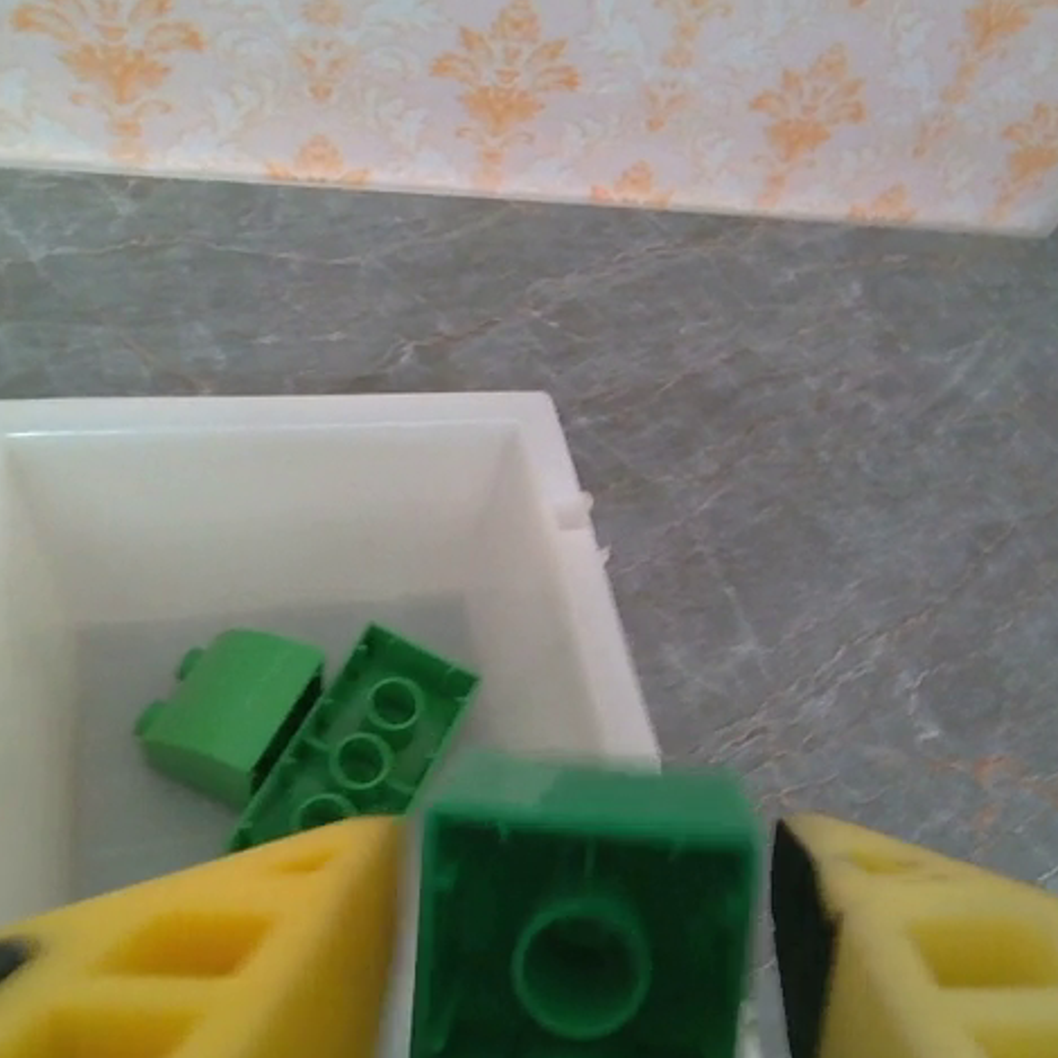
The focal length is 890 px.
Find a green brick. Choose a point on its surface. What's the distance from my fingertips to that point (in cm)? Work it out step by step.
Where the fingertips would meet: at (577, 867), depth ≈ 9.4 cm
Green brick: at (578, 862), depth ≈ 7.9 cm
Ahead = object depth - fingertip depth = 7.9 - 9.4 = -1.5 cm
Right of the fingertips ≈ 0.0 cm
Down from the fingertips ≈ -0.6 cm
Distance = √(ahead² + right² + down²) = √((-1.5)² + 0.0² + (-0.6)²) = 1.6 cm
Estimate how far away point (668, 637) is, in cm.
26.9
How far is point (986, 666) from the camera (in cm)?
29.5
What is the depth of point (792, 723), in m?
0.264
